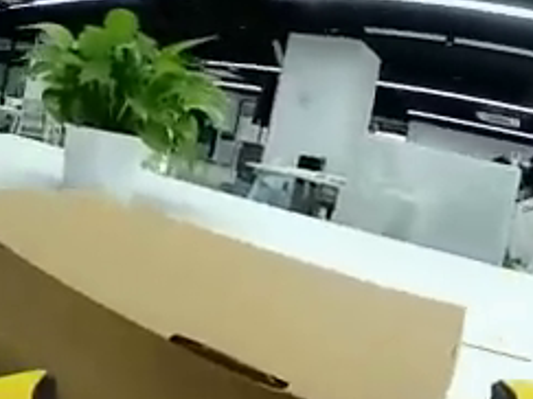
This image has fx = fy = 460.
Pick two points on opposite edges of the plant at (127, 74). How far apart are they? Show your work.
True span ~ 17.1 cm
Edge pixels: (111, 130), (140, 33)
Span in pixels = sqrt((140 - 111)**2 + (130 - 33)**2) = 101 px
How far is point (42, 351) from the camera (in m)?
0.17
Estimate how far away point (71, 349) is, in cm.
16.4
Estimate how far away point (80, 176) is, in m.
0.77
